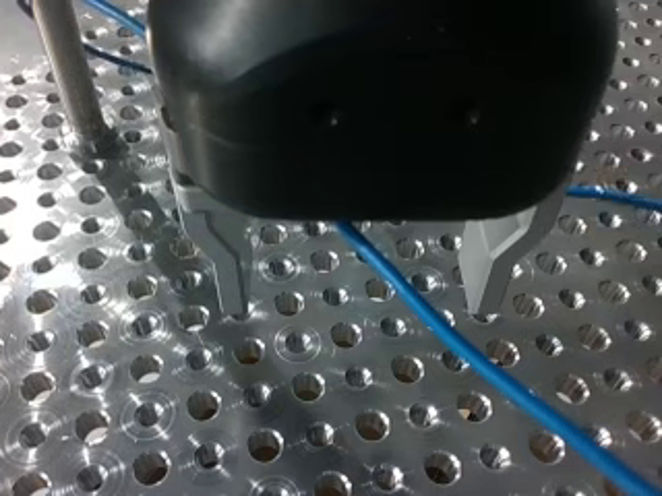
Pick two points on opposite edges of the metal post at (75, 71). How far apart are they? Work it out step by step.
Physical span ≈ 1.0 cm
Endpoints: (56, 78), (88, 68)
Apparent span = √((88 − 56)² + (78 − 68)²) = 34 px
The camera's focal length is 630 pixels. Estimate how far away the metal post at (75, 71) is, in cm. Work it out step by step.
Distance from the camera = focal length × physical span ÷ apparent span = 630 × 1.0 ÷ 34 = 18.5 cm
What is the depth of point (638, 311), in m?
0.192
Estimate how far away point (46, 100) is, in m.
0.247
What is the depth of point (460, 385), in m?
0.174
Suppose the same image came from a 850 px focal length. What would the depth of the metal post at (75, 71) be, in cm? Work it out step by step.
Distance from the camera = focal length × physical span ÷ apparent span = 850 × 1.0 ÷ 34 = 25.0 cm
